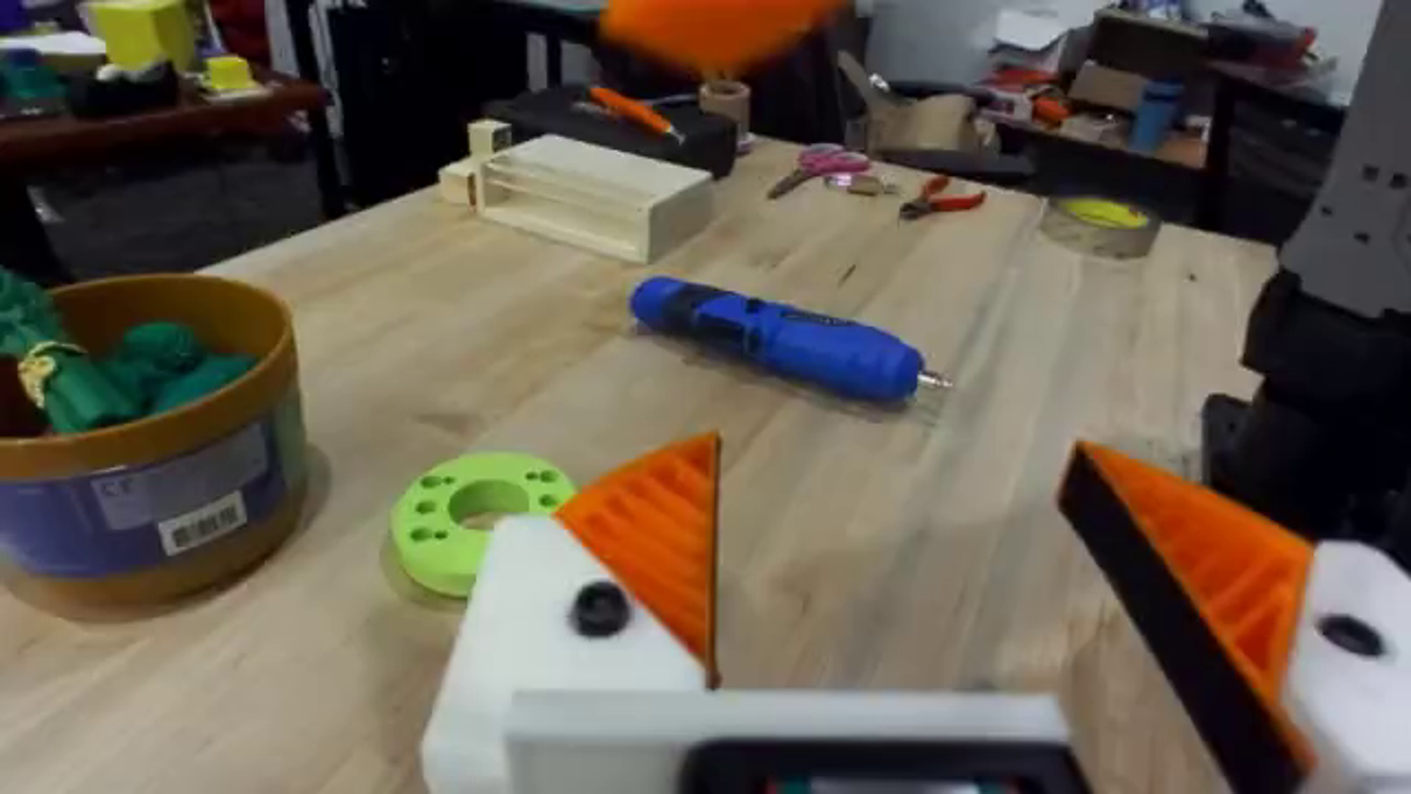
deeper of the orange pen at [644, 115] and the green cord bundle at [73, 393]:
orange pen
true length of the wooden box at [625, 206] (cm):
21
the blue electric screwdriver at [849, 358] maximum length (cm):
22
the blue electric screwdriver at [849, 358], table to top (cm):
4
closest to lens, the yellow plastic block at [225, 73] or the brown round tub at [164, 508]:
brown round tub
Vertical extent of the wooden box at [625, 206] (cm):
5
